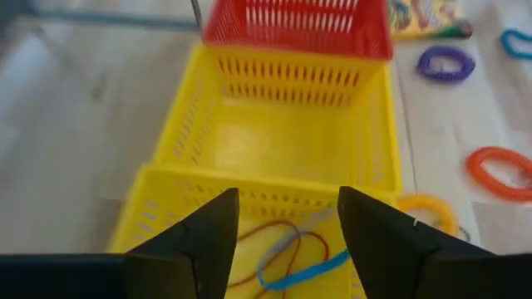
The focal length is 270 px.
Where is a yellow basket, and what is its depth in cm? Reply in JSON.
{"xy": [281, 115], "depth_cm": 25.1}
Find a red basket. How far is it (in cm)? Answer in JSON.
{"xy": [318, 26], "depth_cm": 29.7}
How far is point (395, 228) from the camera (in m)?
0.070
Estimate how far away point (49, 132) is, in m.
0.244
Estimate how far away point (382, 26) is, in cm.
22.6
